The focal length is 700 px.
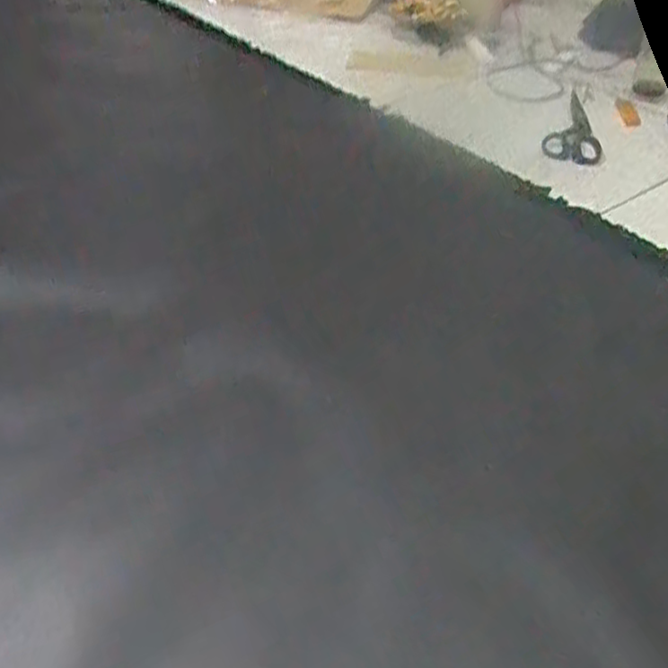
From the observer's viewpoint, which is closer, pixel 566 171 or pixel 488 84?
pixel 566 171

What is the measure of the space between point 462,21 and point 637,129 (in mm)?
488

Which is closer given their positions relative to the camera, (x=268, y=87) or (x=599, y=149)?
(x=599, y=149)

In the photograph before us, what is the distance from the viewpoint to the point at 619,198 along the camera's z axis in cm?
88.8

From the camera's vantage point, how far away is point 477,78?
1.241m

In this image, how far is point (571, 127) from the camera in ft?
3.300

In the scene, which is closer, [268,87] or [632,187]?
[632,187]

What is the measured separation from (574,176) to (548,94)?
235 millimetres

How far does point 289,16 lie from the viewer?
131.2cm

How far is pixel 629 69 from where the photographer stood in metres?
1.195

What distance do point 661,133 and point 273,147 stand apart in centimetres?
65.4

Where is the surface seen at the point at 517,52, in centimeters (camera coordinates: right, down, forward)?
(34.2, -52.5, 131.4)

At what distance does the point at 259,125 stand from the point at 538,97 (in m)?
0.495

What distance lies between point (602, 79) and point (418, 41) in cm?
34.8

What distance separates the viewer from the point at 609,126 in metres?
1.028

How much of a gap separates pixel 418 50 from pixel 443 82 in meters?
0.122

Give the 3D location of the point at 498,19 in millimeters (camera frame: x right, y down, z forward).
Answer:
(321, -613, 1374)

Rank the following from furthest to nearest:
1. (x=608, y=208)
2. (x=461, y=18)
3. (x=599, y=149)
(x=461, y=18), (x=599, y=149), (x=608, y=208)

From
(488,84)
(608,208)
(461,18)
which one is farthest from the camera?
(461,18)

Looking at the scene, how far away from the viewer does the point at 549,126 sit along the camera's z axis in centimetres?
101.3

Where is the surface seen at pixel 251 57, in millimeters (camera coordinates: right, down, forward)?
(-136, -459, 1169)

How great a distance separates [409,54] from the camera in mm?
1303

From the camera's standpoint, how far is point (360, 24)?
1367 mm
